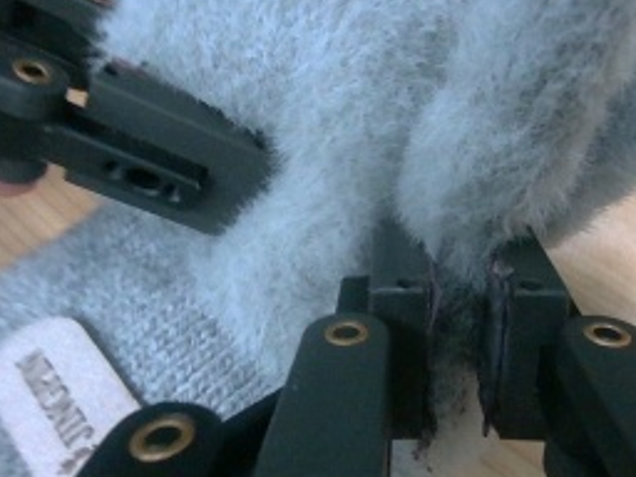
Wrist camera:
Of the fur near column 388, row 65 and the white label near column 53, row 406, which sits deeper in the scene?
white label
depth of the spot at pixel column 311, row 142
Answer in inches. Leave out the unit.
4.4
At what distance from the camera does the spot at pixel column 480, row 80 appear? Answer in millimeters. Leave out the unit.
81
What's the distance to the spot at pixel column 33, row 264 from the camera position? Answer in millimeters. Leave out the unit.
186
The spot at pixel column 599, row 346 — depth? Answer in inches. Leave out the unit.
2.5
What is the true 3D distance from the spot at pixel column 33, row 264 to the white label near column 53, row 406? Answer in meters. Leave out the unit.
0.052
